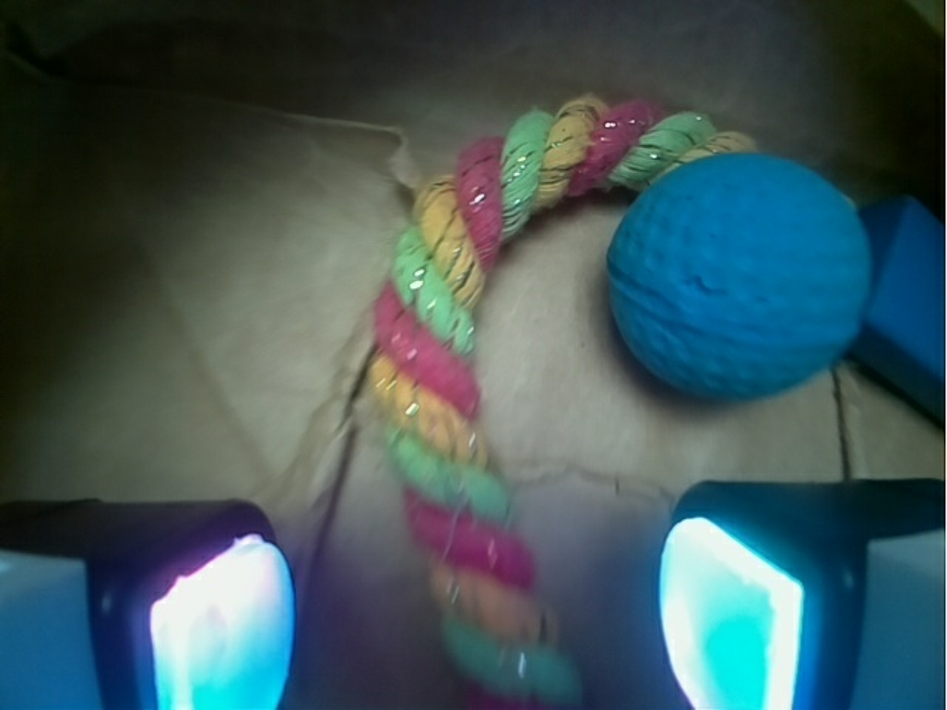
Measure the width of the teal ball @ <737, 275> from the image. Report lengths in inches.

Best guess: 1.5 in.

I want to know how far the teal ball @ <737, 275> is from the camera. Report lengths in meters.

I'd say 0.066 m.

